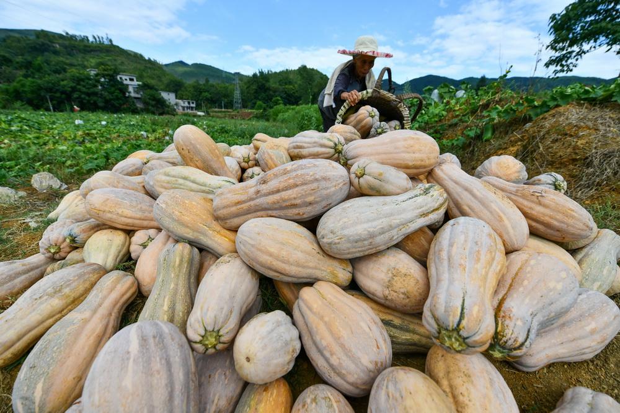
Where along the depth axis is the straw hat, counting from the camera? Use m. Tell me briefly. Depth: 2.14 m.
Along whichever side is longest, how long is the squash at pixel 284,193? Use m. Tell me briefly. Somewhere around 0.46 m.
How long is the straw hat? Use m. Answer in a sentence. It comes to about 0.35 m.
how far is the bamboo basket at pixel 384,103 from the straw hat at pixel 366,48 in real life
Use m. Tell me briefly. ~0.47 m
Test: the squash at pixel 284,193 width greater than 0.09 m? yes
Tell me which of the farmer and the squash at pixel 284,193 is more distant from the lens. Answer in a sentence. The farmer is the farther one.
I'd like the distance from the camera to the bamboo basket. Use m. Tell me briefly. Looks like 1.95 m.
